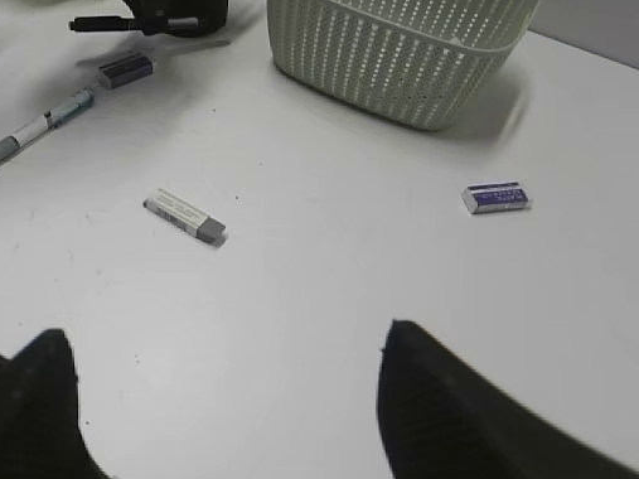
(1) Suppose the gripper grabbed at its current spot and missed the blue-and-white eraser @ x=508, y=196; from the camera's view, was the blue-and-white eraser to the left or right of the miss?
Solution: right
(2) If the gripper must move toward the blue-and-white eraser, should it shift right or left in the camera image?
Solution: right
